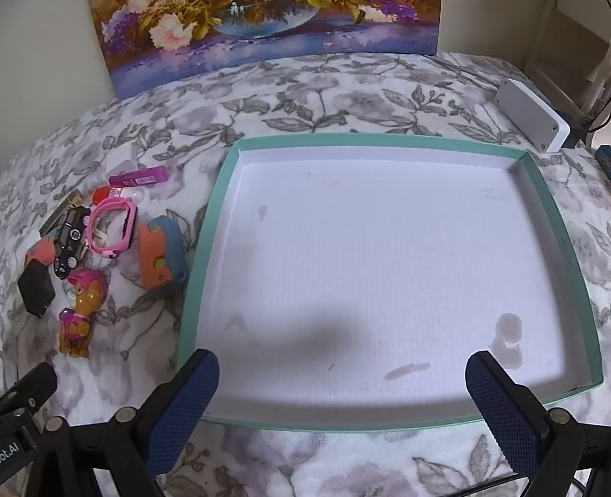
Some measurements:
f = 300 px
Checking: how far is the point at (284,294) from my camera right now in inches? 8.3 inches
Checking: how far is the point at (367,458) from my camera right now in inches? 5.8 inches
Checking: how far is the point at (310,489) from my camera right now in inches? 5.6 inches
